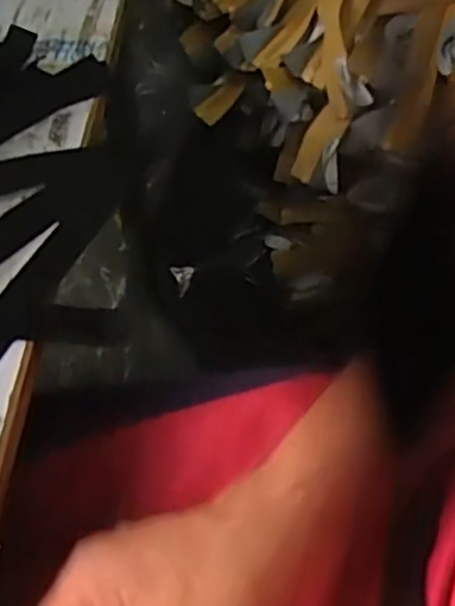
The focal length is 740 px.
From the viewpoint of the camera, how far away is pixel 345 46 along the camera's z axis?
0.62m

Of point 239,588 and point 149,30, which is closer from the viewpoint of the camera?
point 239,588

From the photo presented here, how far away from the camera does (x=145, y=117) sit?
0.84 meters

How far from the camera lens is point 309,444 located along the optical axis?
30.8 cm

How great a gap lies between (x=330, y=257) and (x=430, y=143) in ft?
0.66

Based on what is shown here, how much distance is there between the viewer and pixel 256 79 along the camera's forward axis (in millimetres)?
710

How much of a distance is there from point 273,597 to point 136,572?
5.1cm

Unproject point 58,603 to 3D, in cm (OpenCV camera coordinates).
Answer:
(-6.5, 11.4, 29.0)

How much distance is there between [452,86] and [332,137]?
0.390 feet

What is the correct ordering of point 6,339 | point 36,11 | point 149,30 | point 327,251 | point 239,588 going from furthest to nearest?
point 149,30, point 327,251, point 36,11, point 6,339, point 239,588

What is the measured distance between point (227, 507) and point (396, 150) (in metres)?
0.41

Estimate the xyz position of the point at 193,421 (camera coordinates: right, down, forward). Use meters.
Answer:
(-0.021, 0.071, 0.454)

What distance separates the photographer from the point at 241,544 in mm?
284

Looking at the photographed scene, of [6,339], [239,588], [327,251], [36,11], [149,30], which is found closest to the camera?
[239,588]

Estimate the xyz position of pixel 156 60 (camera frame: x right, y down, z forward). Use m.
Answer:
(-0.084, -0.287, 0.851)

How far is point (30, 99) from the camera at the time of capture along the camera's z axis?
21.32 inches

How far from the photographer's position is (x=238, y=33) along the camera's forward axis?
694 millimetres

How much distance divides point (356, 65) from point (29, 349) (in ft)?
1.23

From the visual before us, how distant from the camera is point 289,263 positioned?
79.7cm

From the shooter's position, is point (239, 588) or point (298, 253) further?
point (298, 253)

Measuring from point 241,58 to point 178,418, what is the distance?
381 millimetres

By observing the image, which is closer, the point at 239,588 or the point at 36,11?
the point at 239,588

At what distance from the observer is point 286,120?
2.257 feet
